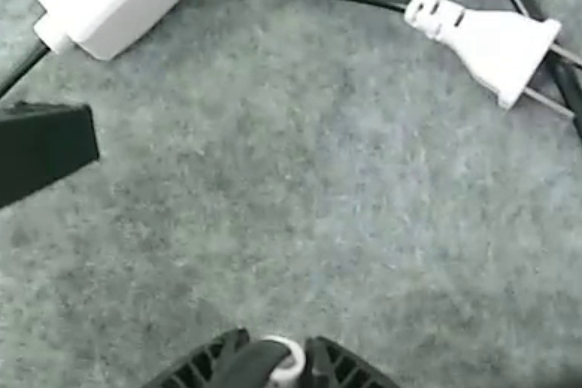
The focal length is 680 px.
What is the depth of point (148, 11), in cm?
20.4
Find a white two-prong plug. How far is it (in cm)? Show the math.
Pixel: (488, 39)
Opposite edges: (485, 87), (502, 11)
Size in the image = √((502 - 485)² + (87 - 11)²) = 78 px
True size ≈ 2.0 cm
Depth = focal length × true size / size in the image = 680 × 2.0 / 78 = 17.4 cm
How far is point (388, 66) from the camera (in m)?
0.197
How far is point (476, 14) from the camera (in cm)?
18.0
